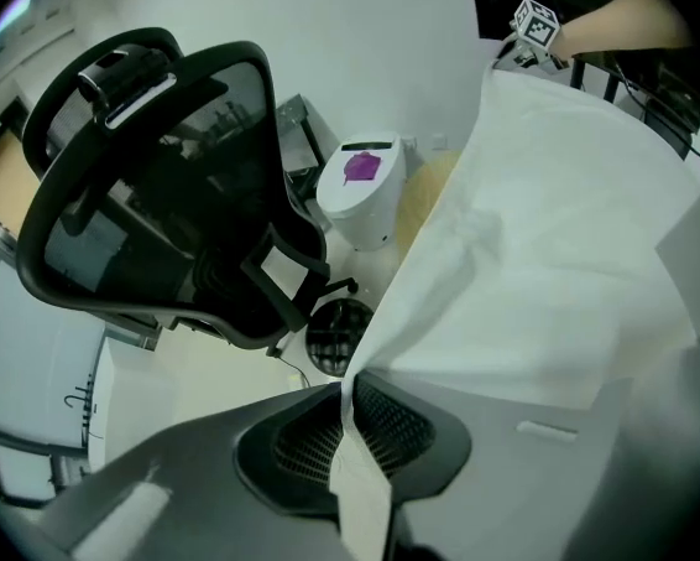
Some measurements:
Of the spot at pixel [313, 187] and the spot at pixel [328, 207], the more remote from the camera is the spot at pixel [313, 187].
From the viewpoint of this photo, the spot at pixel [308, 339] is 0.818 m away.
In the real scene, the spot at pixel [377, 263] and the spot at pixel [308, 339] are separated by 0.610 m, point to point.
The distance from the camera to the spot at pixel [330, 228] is 1.338 m.
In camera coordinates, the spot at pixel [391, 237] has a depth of 1.164 m.
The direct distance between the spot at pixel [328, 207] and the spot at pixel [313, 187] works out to 0.488 m.
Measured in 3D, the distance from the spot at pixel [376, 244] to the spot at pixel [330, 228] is 0.405 m.
